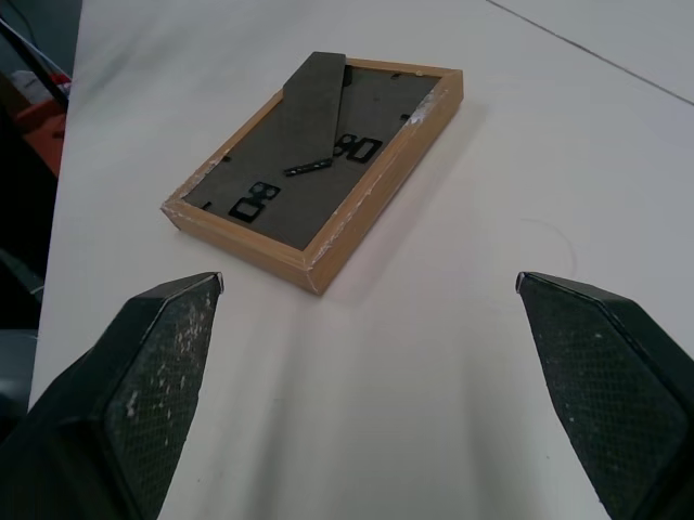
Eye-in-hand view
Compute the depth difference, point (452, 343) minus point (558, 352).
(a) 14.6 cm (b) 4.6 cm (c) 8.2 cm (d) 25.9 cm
(c) 8.2 cm
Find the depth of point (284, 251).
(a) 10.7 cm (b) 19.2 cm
(b) 19.2 cm
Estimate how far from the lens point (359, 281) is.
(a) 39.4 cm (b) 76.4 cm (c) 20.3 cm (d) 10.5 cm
(c) 20.3 cm
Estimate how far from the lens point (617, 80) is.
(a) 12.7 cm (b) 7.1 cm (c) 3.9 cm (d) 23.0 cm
(d) 23.0 cm
